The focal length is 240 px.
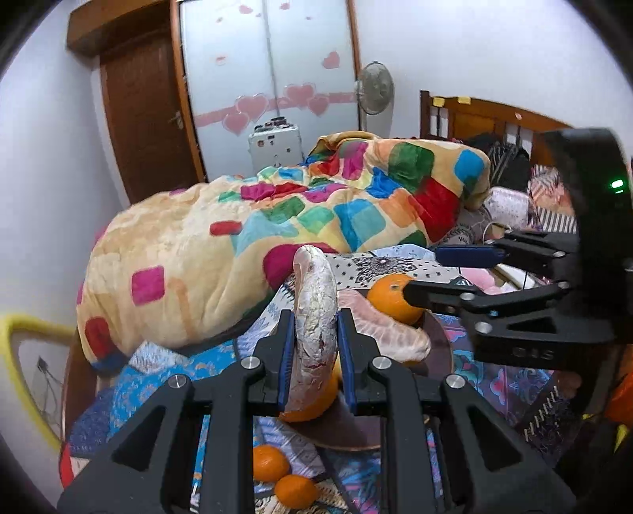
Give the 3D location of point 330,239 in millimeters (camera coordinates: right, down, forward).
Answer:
(28, -33, 514)

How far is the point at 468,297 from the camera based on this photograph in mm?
110

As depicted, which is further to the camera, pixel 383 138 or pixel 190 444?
pixel 383 138

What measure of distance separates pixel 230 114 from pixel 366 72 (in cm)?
107.4

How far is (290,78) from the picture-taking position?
5.216ft

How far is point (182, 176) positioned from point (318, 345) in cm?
260.9

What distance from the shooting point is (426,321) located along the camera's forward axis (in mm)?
243

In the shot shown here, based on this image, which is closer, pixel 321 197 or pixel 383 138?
pixel 321 197

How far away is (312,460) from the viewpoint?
0.153m

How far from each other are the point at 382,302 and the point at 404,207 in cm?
40.9

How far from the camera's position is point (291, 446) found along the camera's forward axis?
16.6 centimetres

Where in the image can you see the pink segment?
(380, 332)

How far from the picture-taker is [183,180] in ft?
7.093

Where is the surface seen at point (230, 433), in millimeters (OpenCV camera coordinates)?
(-21, 44, 45)

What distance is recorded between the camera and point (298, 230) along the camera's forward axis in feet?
1.765

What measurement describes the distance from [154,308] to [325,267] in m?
0.436

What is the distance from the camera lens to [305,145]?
6.204 ft

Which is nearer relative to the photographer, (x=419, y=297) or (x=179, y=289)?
(x=419, y=297)
